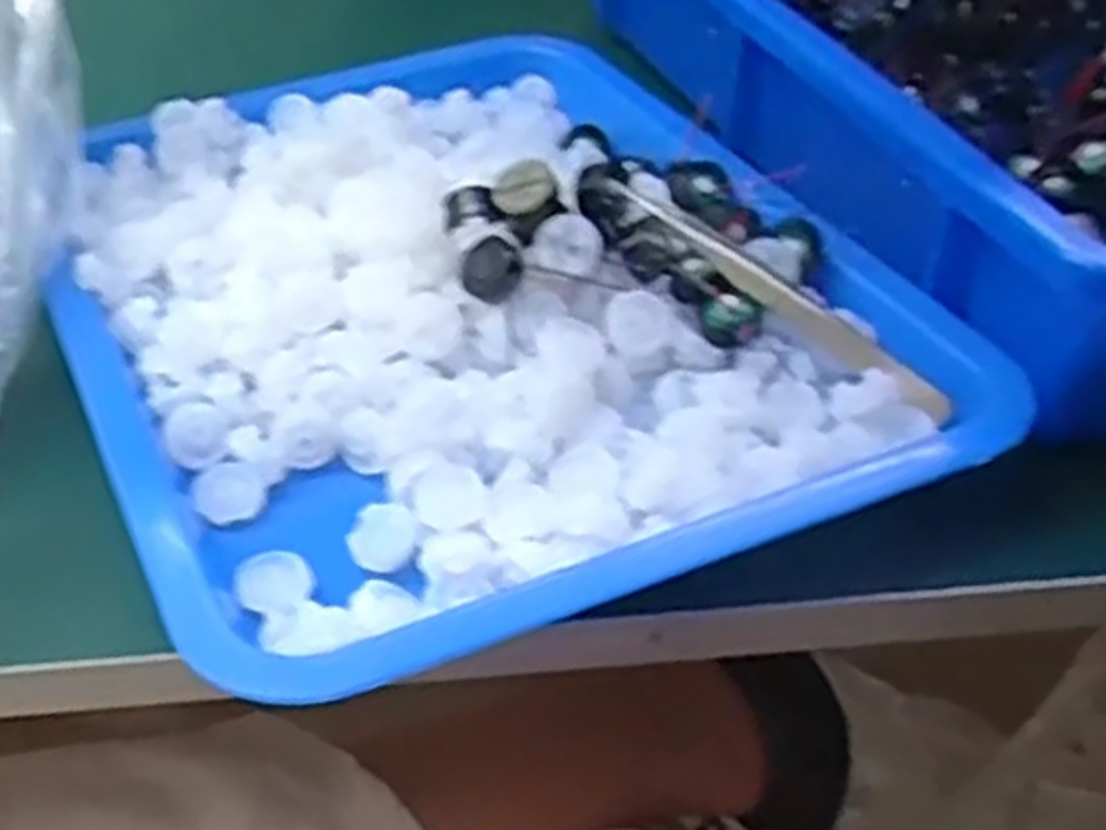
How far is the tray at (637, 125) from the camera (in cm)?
43.8
